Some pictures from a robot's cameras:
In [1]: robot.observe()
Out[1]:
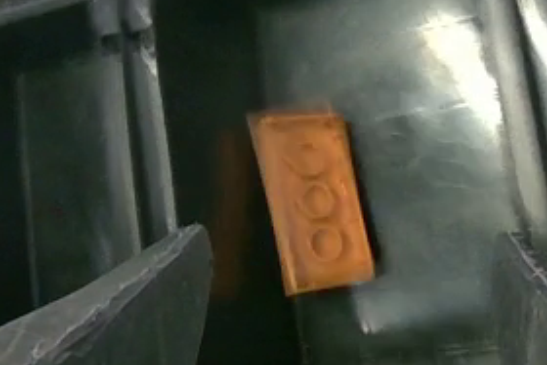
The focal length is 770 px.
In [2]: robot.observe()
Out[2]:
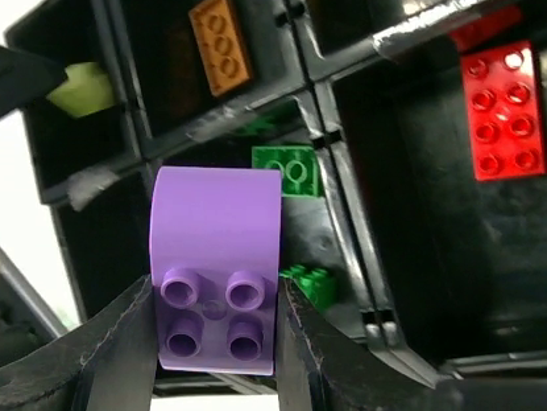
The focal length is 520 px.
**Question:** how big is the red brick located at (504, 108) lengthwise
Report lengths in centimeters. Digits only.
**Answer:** 6.5

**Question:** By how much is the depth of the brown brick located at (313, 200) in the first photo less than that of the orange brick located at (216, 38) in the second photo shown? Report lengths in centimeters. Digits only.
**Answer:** 7.7

